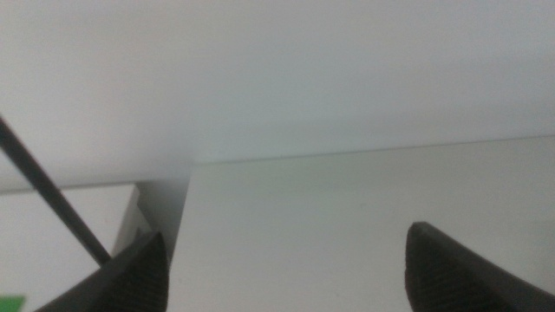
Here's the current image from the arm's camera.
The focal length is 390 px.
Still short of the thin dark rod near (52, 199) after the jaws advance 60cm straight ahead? no
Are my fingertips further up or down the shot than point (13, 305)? up
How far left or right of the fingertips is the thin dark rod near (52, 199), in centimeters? 25.5cm to the left
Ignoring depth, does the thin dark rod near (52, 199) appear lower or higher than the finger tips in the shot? higher
